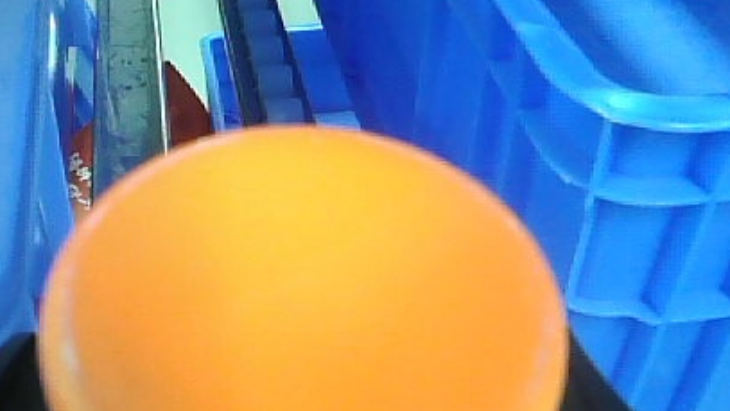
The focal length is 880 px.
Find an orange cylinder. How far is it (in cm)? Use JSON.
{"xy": [304, 334], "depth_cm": 7.7}
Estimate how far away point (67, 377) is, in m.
0.075
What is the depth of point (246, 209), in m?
0.087
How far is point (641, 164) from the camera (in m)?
0.227
